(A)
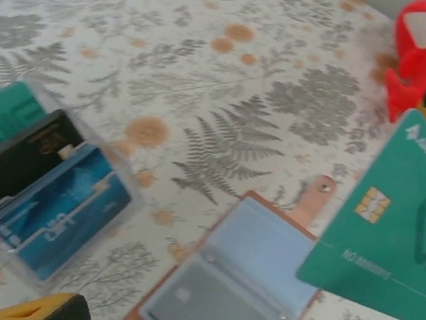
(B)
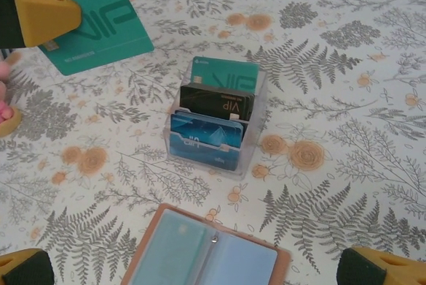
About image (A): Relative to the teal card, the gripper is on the left.
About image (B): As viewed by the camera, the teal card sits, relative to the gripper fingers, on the left.
